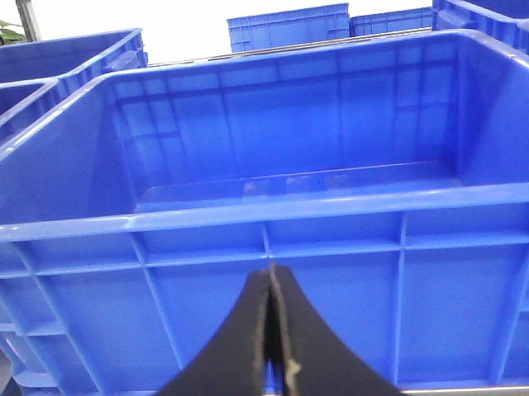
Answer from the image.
How far is the blue crate at <364, 164> from the end of the gripper fingers?
A: 651 mm
B: 420 mm
Answer: B
